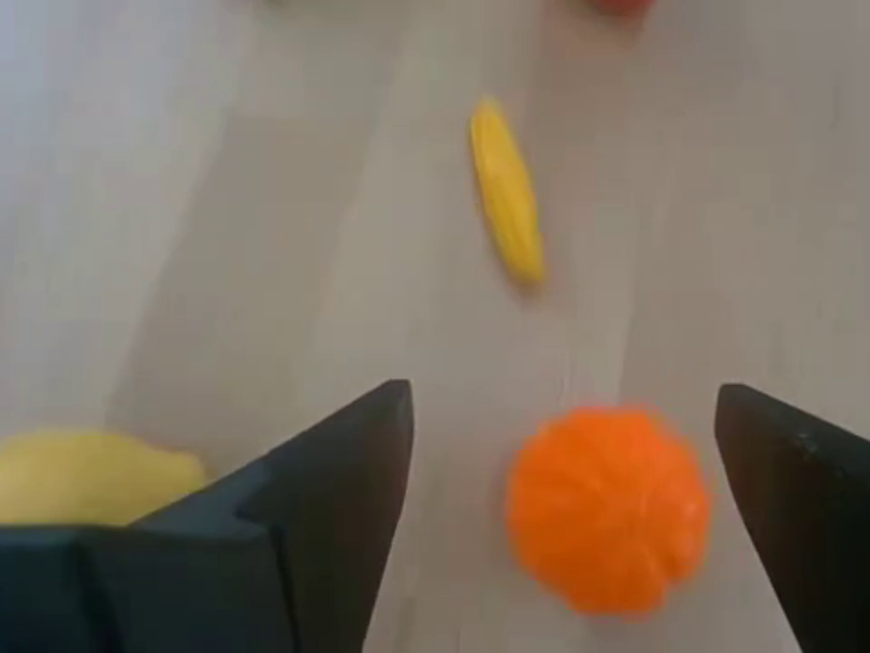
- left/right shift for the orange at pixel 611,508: 1.4 cm right
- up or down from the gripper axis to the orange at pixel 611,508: down
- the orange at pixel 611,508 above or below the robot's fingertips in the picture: below
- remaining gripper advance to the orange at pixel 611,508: 1.8 cm
